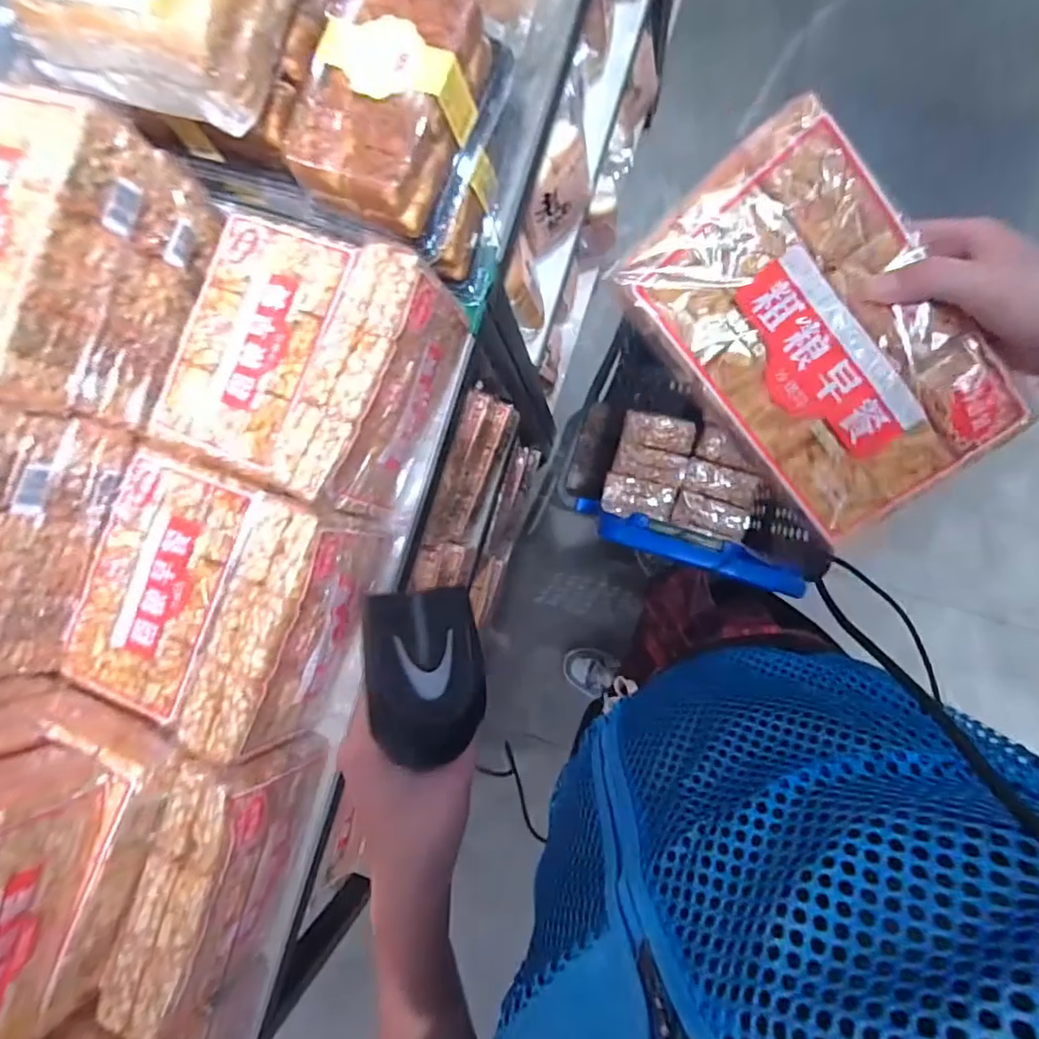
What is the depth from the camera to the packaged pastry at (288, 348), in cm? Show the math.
Edges: (374, 241), (278, 492)
True span across the line of sight ≈ 26.6 cm
Span in the image = sqrt((374 - 278)^2 + (492 - 241)^2) = 269 px
Focal length ≈ 570 px
Depth = focal length * true span / span in the image = 570 * 26.6 / 269 = 56.4 cm
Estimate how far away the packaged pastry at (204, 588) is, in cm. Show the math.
Edges: (270, 492), (182, 747)
True span across the line of sight ≈ 26.6 cm
Span in the image = sqrt((270 - 182)^2 + (747 - 492)^2) = 270 px
Depth = focal length * true span / span in the image = 570 * 26.6 / 270 = 56.2 cm
